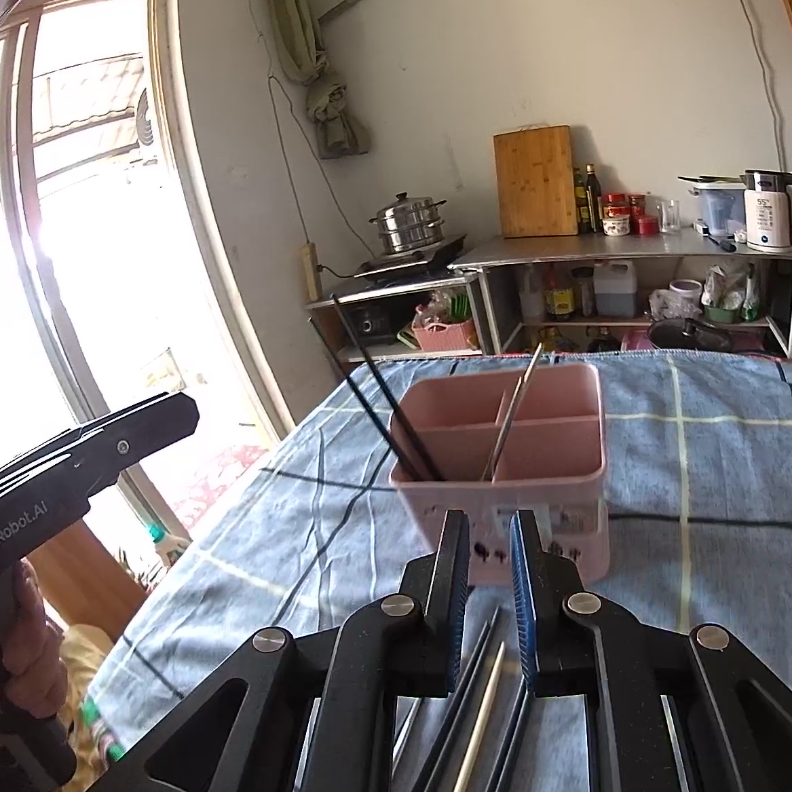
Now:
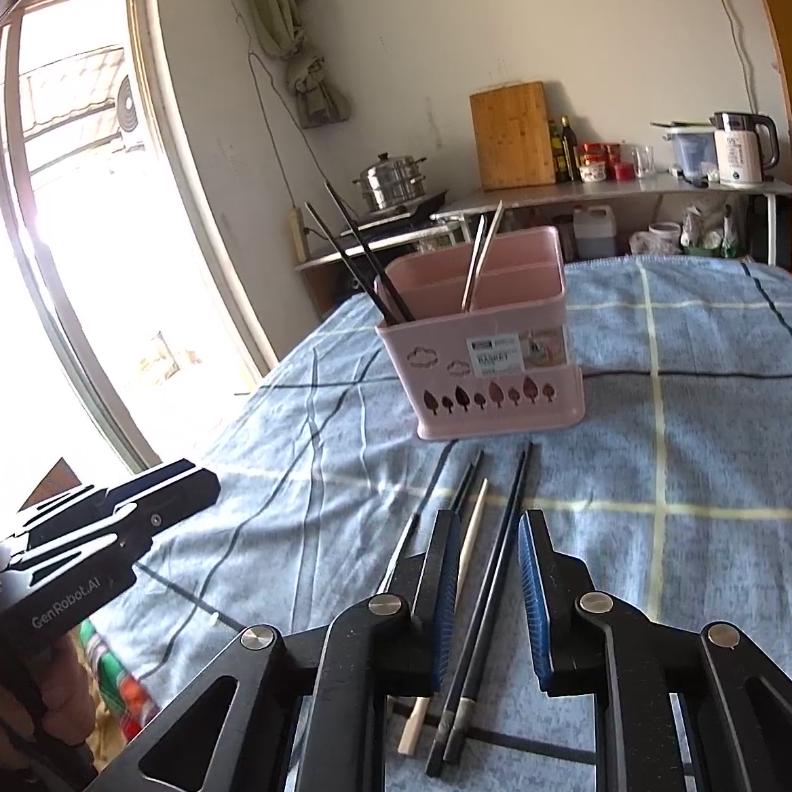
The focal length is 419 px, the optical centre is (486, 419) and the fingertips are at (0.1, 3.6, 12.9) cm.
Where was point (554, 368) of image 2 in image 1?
[584, 536]
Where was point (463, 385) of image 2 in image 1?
[483, 542]
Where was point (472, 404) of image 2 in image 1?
[492, 557]
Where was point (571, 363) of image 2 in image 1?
[601, 529]
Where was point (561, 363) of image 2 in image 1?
[592, 531]
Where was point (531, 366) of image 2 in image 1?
[559, 532]
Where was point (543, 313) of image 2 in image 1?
[579, 490]
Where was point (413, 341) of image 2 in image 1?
[431, 499]
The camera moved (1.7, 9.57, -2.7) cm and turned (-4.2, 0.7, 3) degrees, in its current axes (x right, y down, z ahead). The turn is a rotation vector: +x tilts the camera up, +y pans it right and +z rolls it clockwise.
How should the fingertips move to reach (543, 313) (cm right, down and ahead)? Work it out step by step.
In image 1: (579, 490)
Lens distortion: small
With the camera's turn undone = (579, 490) rotated by (4.2, -0.7, -3) degrees = (576, 454)
Disparity in y = 454 - 313 = 141 px
Pixels from centre = 454 - 419 = 35 px
Depth = (focal length · move down - pixels from centre · move ahead) / disparity = (419 · 9.57 - 35 · (-2.7)) / 141 = (4009.83 - (-94.5)) / 141 = 4104.33 / 141 = 29.1 cm
Right of the camera ≈ 4.1 cm
Down from the camera ≈ -7.5 cm
Offset = (right, down, depth) - fingertips = (4.1, -7.5, 29.1) - (0.1, 3.6, 12.9) = (4.0, -11.1, 16.2) cm
If I closed now, would that point be between the fingertips? no
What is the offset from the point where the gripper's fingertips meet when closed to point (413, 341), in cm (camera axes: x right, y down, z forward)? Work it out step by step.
In image 1: (431, 499)
Lens distortion: small
With the camera's turn undone = (431, 499) rotated by (4.2, -0.7, -3) degrees = (430, 471)
Disparity in y = 471 - 341 = 130 px
Pixels from centre = 471 - 419 = 52 px
Depth = (focal length · move down - pixels from centre · move ahead) / disparity = (419 · 9.57 - 52 · (-2.7)) / 130 = (4009.83 - (-140.4)) / 130 = 4150.23 / 130 = 31.9 cm
Right of the camera ≈ -5.7 cm
Down from the camera ≈ -6.1 cm
Offset = (right, down, depth) - fingertips = (-5.7, -6.1, 31.9) - (0.1, 3.6, 12.9) = (-5.8, -9.7, 19.0) cm
If I closed now, would that point be between the fingertips? no
